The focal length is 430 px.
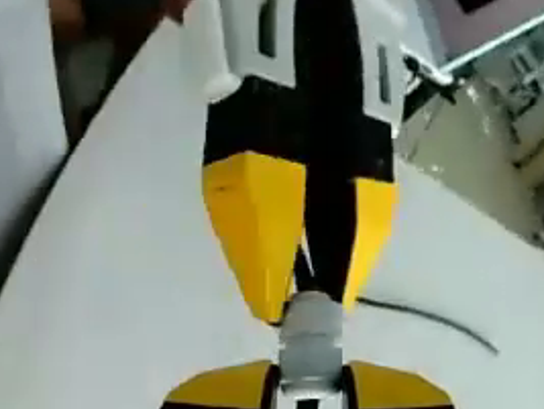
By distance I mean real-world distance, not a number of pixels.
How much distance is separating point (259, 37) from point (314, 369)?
0.099 meters

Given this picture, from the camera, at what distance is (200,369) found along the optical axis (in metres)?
0.311

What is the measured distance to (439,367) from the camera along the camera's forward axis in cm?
45.6

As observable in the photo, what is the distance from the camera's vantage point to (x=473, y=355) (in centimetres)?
50.3

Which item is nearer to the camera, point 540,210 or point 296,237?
point 296,237

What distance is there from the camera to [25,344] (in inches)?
9.65

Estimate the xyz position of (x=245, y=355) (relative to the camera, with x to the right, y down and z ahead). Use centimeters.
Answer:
(-2.2, 12.4, 33.9)

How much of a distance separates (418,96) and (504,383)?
0.487 meters

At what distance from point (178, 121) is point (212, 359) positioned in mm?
237

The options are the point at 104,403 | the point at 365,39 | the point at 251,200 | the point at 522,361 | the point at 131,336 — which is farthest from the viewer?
the point at 522,361

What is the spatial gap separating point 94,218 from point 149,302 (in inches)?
3.10

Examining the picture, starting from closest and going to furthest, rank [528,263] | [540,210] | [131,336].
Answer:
1. [131,336]
2. [528,263]
3. [540,210]

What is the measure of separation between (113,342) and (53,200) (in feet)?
0.391

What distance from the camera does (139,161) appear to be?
0.377 meters

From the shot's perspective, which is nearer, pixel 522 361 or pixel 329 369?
pixel 329 369

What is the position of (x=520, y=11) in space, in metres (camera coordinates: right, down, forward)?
(0.323, -0.244, 0.450)

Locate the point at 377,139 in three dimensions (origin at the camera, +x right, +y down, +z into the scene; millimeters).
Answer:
(38, -23, 148)

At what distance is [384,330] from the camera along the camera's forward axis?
43.9 centimetres

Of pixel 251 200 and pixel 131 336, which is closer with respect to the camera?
pixel 251 200

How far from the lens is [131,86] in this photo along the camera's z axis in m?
0.416

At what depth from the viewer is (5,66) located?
0.760 feet

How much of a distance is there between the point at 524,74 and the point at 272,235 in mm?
4346

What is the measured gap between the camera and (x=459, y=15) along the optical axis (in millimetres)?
542
